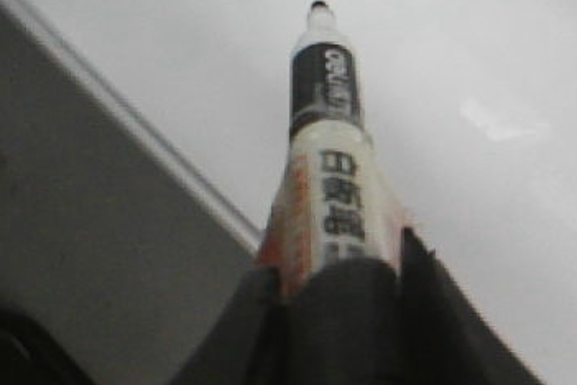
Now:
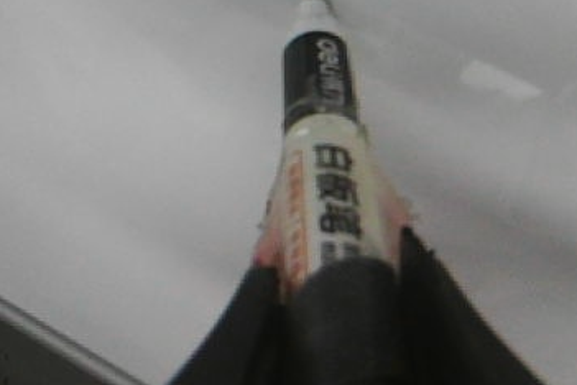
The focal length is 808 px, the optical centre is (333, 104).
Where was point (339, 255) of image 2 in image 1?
moved
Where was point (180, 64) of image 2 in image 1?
out of view
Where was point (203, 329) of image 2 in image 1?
hidden
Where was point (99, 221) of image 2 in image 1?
[284, 43]
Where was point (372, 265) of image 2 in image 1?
on the gripper
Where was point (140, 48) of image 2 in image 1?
out of view
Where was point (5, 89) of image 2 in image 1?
out of view
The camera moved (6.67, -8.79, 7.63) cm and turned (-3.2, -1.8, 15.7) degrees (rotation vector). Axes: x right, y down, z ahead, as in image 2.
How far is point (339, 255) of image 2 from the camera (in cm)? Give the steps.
Match in image 1: it moved, so can't triangulate
Depth ≈ 10.6 cm
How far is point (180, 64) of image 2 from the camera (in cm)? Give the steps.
Match in image 1: out of view, so can't triangulate
Depth ≈ 23.3 cm
